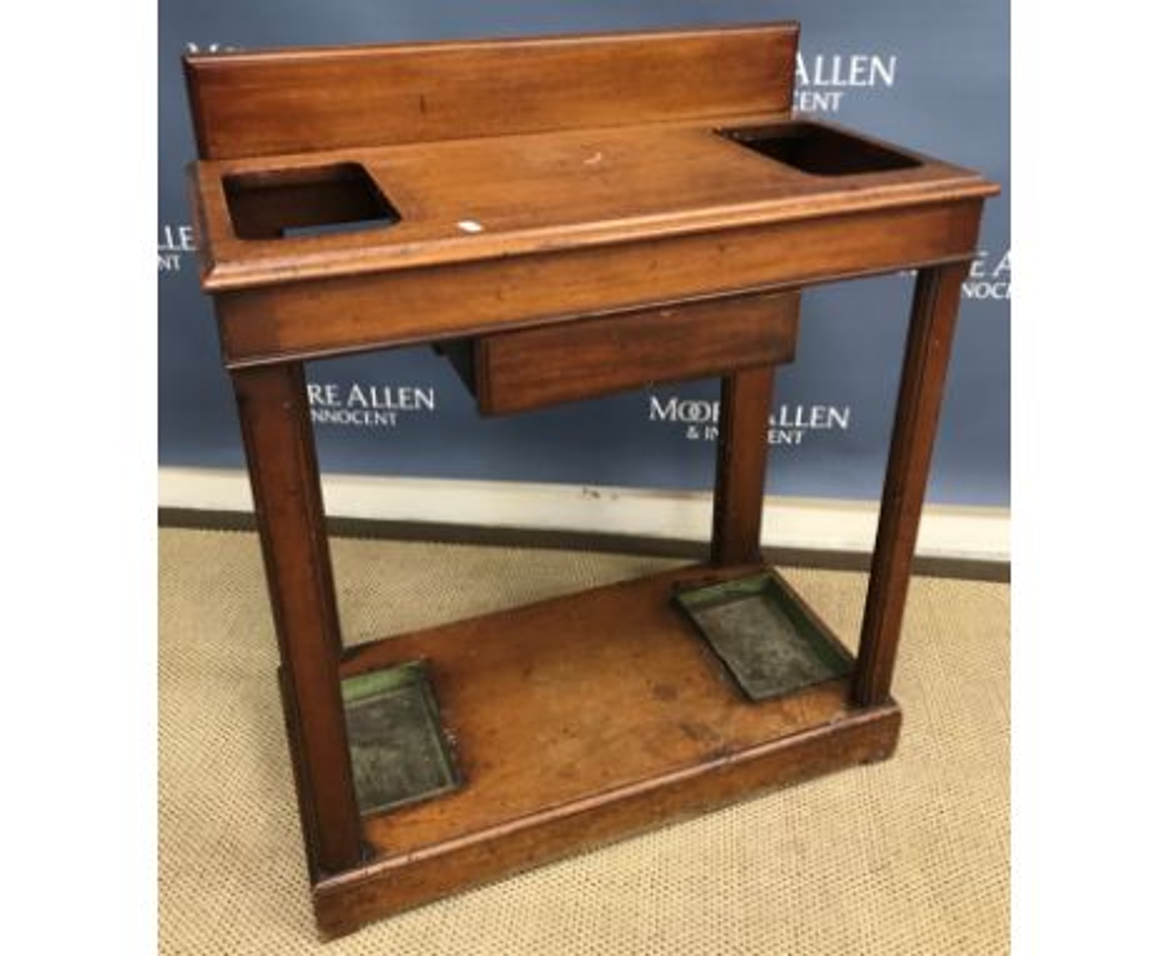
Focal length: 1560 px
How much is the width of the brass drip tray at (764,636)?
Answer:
Roughly 0.5 feet.
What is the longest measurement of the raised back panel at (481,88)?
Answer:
Roughly 2.3 feet.
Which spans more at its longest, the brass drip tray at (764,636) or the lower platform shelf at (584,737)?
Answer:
The lower platform shelf.
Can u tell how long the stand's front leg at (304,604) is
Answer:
Roughly 1.7 feet.
